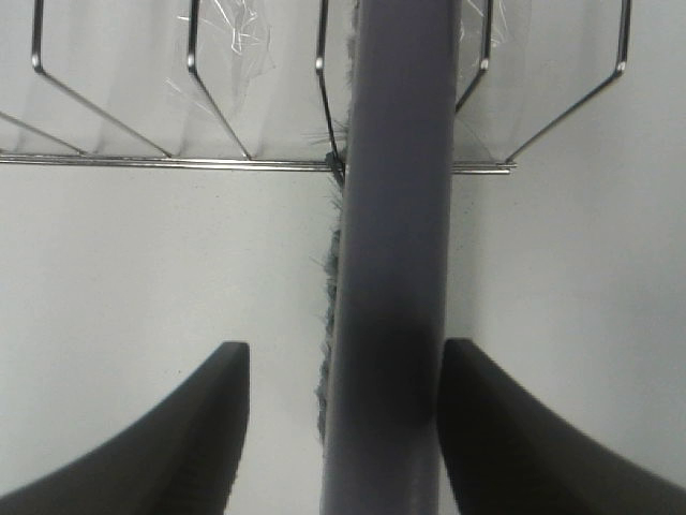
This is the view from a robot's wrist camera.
Guess how far point column 593, row 238 is from the lens. Answer in cm. A rough figure will do. Return JSON.
Answer:
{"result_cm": 24}
What's the range from the camera to point column 139, row 258? Answer in cm. A rough figure will do. Return JSON.
Answer:
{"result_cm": 25}
Estimate the camera's range to point column 583, row 343. Answer in cm. A rough figure will do. Return JSON.
Answer:
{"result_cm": 24}
Tell me which of point column 447, row 447 and point column 235, row 215 sits nearer to the lens. Return JSON.
Answer:
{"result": "point column 447, row 447"}
Given 30 centimeters, is point column 76, row 24 nearer the camera than that? Return JSON.
Answer:
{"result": true}
What's the length of the vector from point column 583, row 343 to point column 139, row 258? Answer in cm. A rough figure will do. Return JSON.
Answer:
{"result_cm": 20}
